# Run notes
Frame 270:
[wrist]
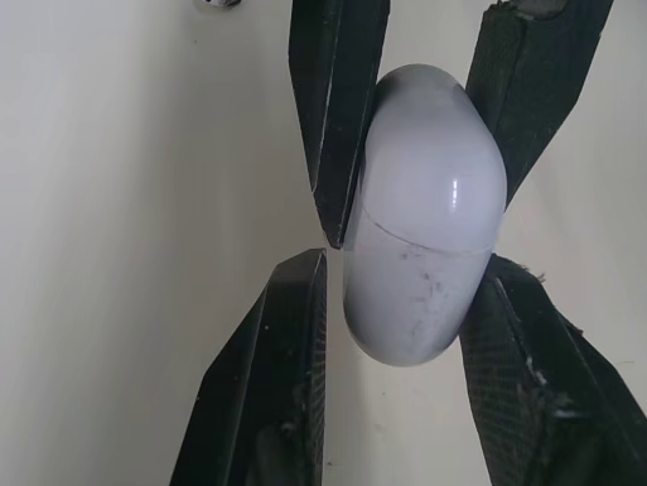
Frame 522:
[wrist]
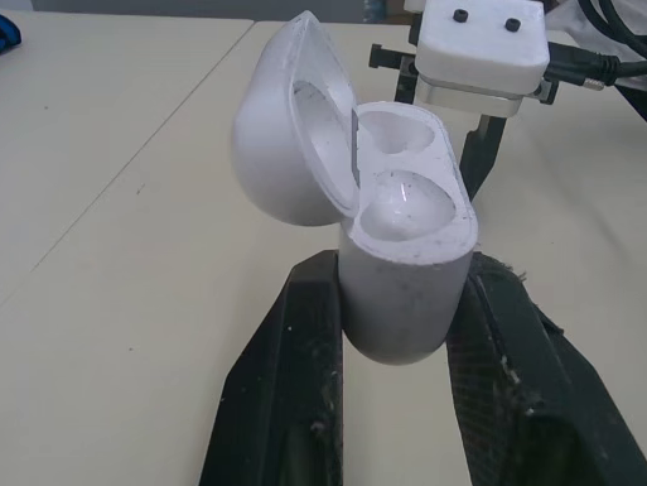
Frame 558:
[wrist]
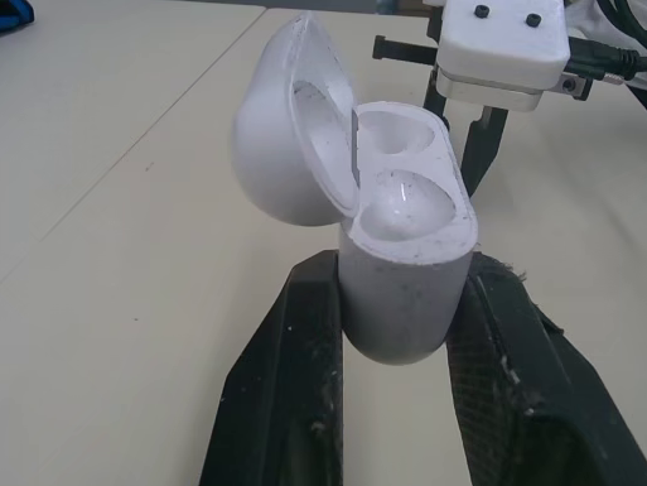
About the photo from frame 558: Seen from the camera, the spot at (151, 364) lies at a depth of 21.2 cm.
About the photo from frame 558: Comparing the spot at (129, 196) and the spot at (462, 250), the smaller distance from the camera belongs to the spot at (462, 250).
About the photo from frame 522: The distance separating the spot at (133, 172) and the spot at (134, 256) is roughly 8.9 cm.
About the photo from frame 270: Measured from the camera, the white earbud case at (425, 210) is 6.4 cm away.
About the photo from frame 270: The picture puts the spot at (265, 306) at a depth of 7.1 cm.
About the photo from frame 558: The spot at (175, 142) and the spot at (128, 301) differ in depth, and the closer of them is the spot at (128, 301).
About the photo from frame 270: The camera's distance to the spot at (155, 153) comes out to 17.6 cm.
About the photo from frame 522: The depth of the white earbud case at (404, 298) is 7.2 cm.
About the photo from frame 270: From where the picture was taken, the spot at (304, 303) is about 7.0 cm away.
